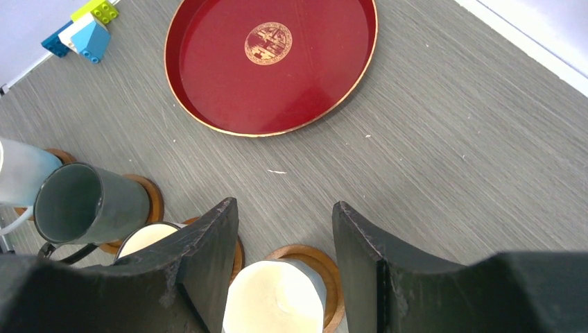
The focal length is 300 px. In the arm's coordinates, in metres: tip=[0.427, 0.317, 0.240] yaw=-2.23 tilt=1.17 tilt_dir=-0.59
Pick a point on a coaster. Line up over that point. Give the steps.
Coaster: pixel (305, 253)
Going straight down, the gripper lands at: (316, 238)
Gap right in the picture ~ -0.012 m
Gap up in the picture ~ -0.017 m
Picture right, in the arm's axes = (cos(yaw), sin(yaw)) = (cos(-2.23), sin(-2.23)) = (-0.612, -0.790)
Picture up, in the arm's axes = (-sin(yaw), cos(yaw)) = (0.790, -0.612)
Move = gap right * picture right + gap up * picture up = -0.012 * (-0.612, -0.790) + (-0.017) * (0.790, -0.612) = (-0.006, 0.020) m
Target = tip + move = (0.427, 0.317) + (-0.006, 0.020) = (0.421, 0.337) m
Distance to move = sqrt((-0.006)**2 + 0.020**2) = 0.021 m
Lined up before moving (within 0.02 m)? 0.021 >= 0.02, so no
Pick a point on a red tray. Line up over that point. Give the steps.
Red tray: pixel (268, 58)
Going straight down, the gripper lands at: (316, 238)
Gap right in the picture ~ -0.059 m
Gap up in the picture ~ 0.251 m
Picture right, in the arm's axes = (cos(yaw), sin(yaw)) = (cos(-2.23), sin(-2.23)) = (-0.612, -0.790)
Picture up, in the arm's axes = (-sin(yaw), cos(yaw)) = (0.790, -0.612)
Move = gap right * picture right + gap up * picture up = -0.059 * (-0.612, -0.790) + 0.251 * (0.790, -0.612) = (0.234, -0.107) m
Target = tip + move = (0.427, 0.317) + (0.234, -0.107) = (0.661, 0.210) m
Distance to move = sqrt(0.234**2 + (-0.107)**2) = 0.257 m
Lined up before moving (within 0.02 m)? 0.257 >= 0.02, so no
